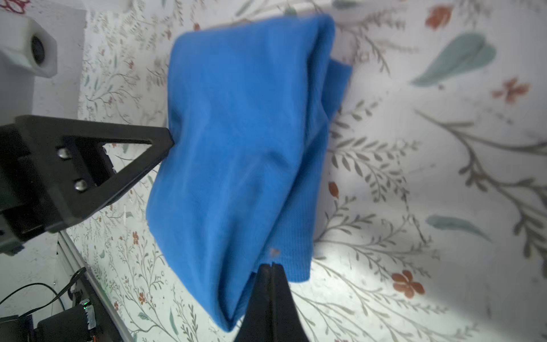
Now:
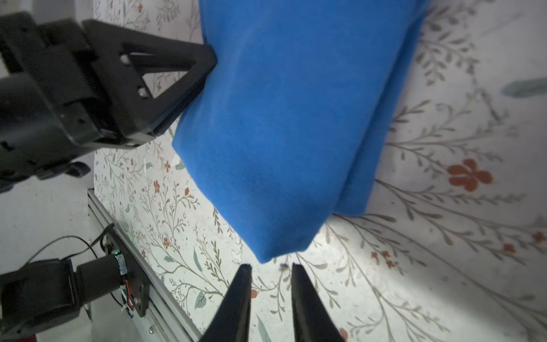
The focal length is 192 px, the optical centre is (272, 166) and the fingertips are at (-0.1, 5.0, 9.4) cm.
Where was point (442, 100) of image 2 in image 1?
[385, 217]
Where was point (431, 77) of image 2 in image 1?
[377, 196]
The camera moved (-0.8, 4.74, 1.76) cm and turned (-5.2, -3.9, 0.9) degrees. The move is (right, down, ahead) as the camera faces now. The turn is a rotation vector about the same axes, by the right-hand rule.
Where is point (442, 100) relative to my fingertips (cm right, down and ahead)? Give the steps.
In image 1: (385, 217)
Lens distortion: small, but non-square pixels can throw off triangulation
Depth by eye ≈ 9.4 cm
Right of the camera ≈ 8.4 cm
Down from the camera ≈ -3.0 cm
Offset = (right, down, depth) - fingertips = (8.4, -3.0, 9.4) - (-0.1, 5.0, 9.4) = (8.5, -8.0, 0.0) cm
Would the fingertips close on that exact spot? no
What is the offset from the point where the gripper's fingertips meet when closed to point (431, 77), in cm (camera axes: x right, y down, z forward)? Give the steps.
In image 1: (377, 196)
Lens distortion: small
With the camera's turn undone = (377, 196) rotated by (5.2, 3.9, -0.9) degrees = (394, 177)
Parallax in y = 177 - 77 = 100 px
Pixels from centre = 177 - 166 = 11 px
Depth = (focal length × move down - pixels from centre × move ahead) / parallax = (192 × 4.74 - 11 × 1.76) / 100 = (910.08 - 19.36) / 100 = 890.72 / 100 = 8.9 cm
Right of the camera ≈ 7.5 cm
Down from the camera ≈ -3.9 cm
Offset = (right, down, depth) - fingertips = (7.5, -3.9, 8.9) - (-0.1, 5.0, 9.4) = (7.6, -8.9, -0.5) cm
Would the fingertips close on that exact spot? no
